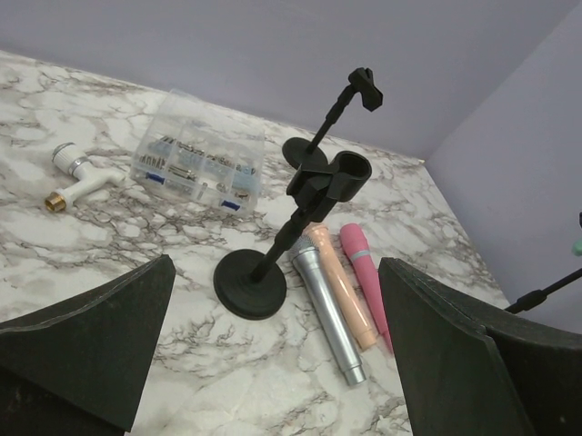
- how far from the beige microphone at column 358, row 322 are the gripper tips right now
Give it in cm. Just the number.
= 42.5
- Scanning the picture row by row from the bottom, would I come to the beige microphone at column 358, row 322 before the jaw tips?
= yes
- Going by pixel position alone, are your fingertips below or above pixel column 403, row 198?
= below
